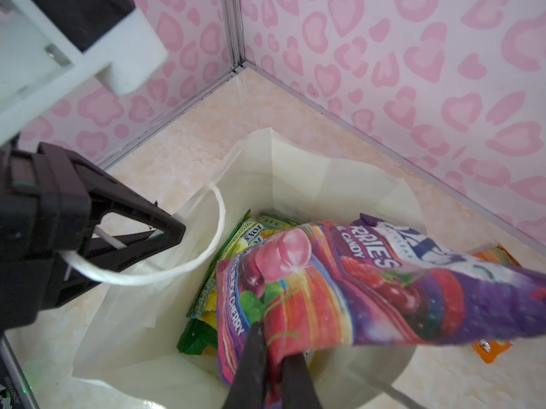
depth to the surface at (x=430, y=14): 35.1 centimeters
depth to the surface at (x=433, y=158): 48.7 centimeters
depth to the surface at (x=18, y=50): 8.1 centimeters
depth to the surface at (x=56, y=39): 8.1 centimeters
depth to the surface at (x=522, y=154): 38.1 centimeters
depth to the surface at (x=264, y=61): 63.8 centimeters
